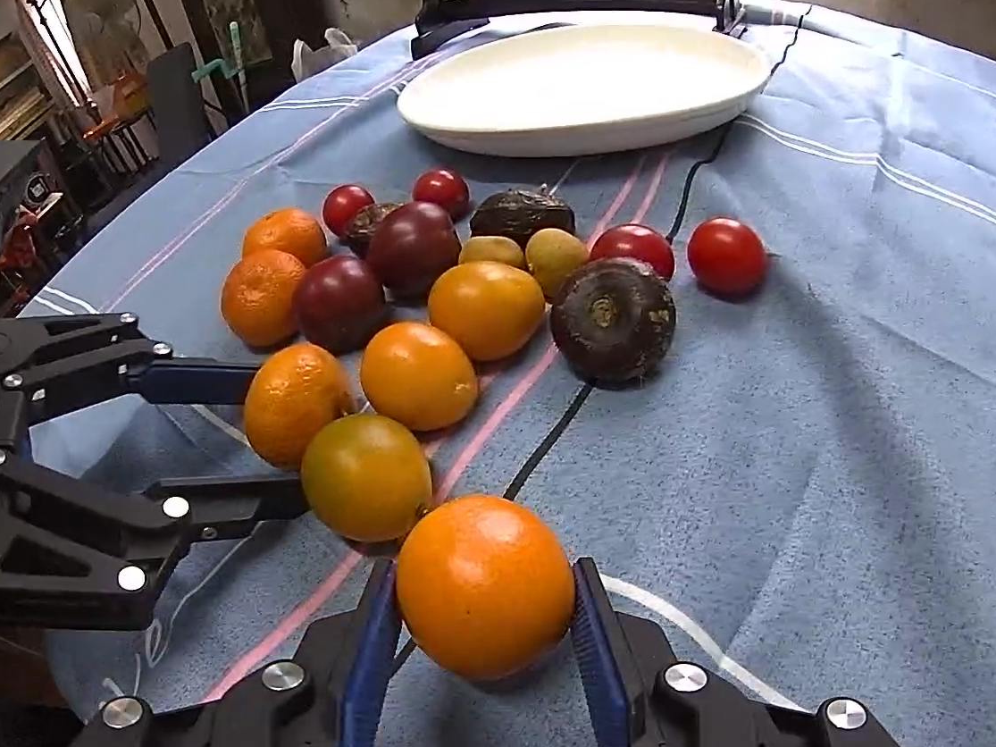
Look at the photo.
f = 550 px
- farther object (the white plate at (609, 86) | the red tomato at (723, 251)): white plate
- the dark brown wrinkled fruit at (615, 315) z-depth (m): 0.173
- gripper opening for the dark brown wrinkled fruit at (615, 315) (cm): 4.2
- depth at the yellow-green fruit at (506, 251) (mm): 207
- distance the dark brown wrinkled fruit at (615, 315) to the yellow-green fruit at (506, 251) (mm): 58
